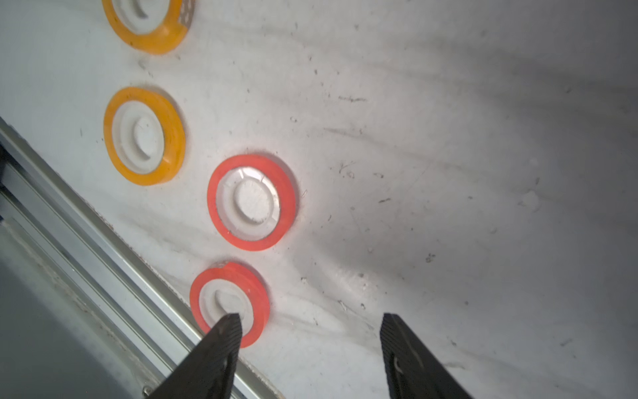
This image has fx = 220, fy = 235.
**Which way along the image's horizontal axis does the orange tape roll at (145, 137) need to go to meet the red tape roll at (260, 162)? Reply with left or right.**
right

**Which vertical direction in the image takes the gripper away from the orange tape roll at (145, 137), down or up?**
down

